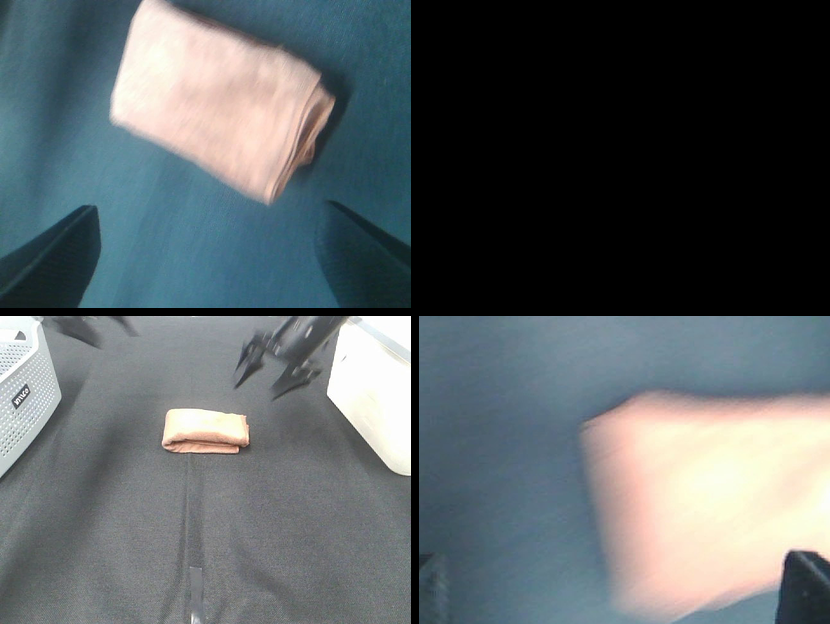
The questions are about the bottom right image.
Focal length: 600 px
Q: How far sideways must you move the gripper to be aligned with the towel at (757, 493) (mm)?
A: right by 89
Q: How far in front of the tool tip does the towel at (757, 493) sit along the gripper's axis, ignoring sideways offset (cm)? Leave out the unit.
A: 22.3
